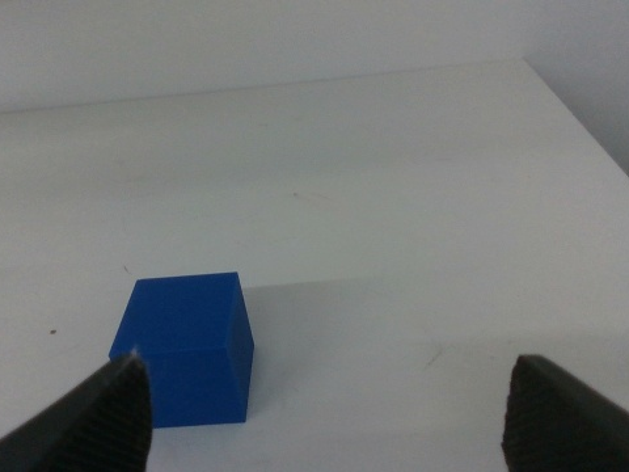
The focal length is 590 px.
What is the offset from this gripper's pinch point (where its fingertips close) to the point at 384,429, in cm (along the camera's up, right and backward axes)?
(-5.3, 2.9, -14.5)

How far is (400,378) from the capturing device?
287 millimetres

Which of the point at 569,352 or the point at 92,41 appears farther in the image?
the point at 92,41

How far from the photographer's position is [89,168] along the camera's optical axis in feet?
1.70

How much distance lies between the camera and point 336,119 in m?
0.55

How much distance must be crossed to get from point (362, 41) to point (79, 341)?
42.2cm

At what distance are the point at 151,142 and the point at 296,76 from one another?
175 mm

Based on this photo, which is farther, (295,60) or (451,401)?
(295,60)

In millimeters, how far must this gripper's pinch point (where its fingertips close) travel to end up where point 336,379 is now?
175

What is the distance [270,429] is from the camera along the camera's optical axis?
26.9cm

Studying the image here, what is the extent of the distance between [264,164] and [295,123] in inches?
3.20

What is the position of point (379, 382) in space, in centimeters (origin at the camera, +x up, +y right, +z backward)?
(-7.0, 3.1, -28.6)

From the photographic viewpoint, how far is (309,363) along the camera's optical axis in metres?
0.30

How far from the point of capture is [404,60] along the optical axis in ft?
2.04

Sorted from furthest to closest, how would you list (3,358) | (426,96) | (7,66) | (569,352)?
(7,66)
(426,96)
(3,358)
(569,352)

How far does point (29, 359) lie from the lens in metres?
0.32

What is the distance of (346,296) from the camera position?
34.0 centimetres

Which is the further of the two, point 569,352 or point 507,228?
point 507,228

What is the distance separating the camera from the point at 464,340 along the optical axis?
0.30 metres

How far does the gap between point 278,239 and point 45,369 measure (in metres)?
0.16

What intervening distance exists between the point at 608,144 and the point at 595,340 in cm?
45.8

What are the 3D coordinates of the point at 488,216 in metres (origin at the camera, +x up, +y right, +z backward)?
(0.012, 0.114, -0.394)

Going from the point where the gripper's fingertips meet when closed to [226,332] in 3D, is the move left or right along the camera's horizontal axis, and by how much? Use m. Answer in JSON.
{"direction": "left", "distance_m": 0.040}

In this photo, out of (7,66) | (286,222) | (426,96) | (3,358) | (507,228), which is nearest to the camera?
(3,358)

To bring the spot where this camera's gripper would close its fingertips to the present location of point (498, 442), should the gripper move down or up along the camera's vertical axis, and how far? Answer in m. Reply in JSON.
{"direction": "down", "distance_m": 0.054}

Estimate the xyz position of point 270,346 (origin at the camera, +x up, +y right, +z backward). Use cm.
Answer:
(-5.9, -2.3, -31.3)

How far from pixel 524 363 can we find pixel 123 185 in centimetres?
42.3
